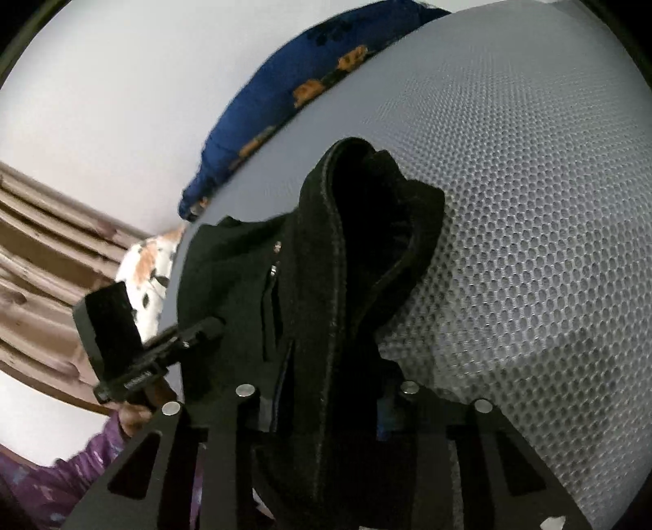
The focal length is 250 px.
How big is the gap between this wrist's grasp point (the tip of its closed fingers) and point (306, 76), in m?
0.340

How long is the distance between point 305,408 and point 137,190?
3.209 feet

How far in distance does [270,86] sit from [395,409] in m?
0.398

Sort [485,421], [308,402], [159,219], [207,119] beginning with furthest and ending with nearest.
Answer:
[159,219], [207,119], [308,402], [485,421]

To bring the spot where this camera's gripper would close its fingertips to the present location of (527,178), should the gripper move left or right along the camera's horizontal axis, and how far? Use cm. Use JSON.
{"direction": "right", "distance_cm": 11.4}

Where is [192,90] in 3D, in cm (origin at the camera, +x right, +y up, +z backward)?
(-28.0, 39.4, -37.6)

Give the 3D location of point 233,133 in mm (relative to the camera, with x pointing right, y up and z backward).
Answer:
(-155, 244, -366)

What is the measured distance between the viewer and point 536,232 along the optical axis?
9.2 centimetres

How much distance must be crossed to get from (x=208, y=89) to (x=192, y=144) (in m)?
0.185

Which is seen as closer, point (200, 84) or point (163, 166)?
point (200, 84)

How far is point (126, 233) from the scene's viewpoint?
982 mm

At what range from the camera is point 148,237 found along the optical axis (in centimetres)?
102.4

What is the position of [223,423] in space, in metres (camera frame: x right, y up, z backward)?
(-0.029, -0.044, -0.060)

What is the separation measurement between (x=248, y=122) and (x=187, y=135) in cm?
28.5

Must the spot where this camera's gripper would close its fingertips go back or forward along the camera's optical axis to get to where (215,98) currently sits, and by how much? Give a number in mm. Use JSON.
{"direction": "forward", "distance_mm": 275}

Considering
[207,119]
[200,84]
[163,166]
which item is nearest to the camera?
[200,84]

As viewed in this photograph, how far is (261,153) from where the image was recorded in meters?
0.377

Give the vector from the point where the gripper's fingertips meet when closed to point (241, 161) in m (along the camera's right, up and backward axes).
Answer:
(-0.158, 0.254, -0.302)

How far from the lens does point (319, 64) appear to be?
0.818 ft

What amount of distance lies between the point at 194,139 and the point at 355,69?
0.449m

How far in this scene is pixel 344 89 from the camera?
0.265 m

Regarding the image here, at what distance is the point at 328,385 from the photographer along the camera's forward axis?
0.241 ft

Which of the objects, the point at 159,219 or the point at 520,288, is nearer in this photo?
the point at 520,288

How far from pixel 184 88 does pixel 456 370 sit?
634mm

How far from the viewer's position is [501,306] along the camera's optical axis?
99mm

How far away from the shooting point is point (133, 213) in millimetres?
837
